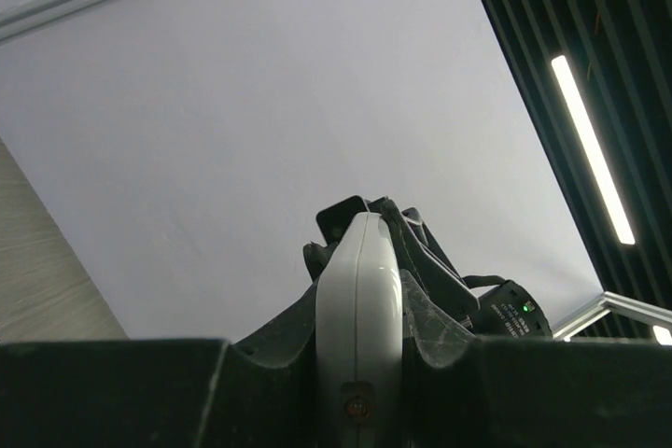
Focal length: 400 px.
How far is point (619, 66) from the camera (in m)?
1.95
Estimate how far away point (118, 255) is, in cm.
71.6
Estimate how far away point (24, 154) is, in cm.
67.4
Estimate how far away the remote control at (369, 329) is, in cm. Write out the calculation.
Actual size ≈ 1.7 cm
Edges: (315, 329), (401, 329)
Size in the image = 401 − 315 = 86 px
Distance = focal length × actual size / size in the image = 400 × 1.7 / 86 = 7.9 cm
